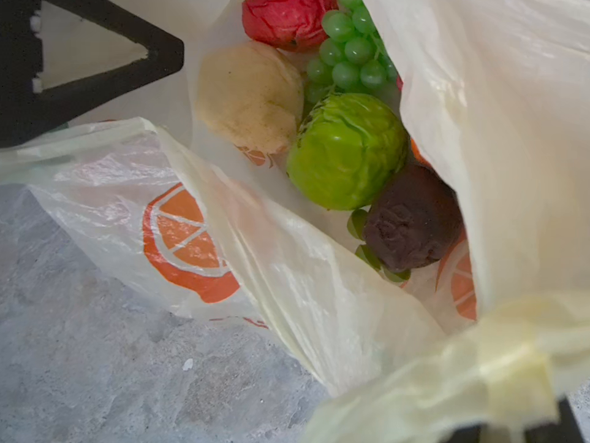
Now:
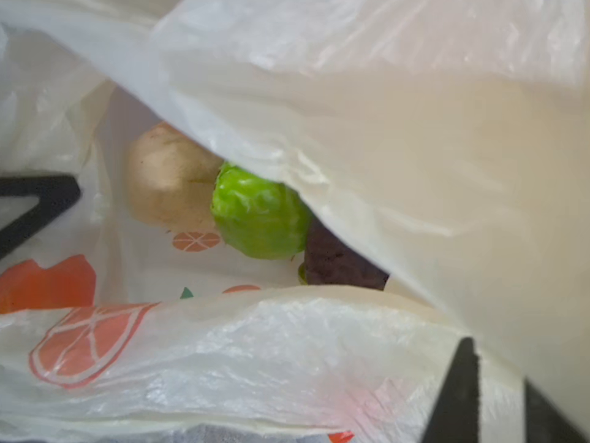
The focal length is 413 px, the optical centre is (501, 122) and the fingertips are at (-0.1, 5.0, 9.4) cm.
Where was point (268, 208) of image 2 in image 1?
[347, 168]
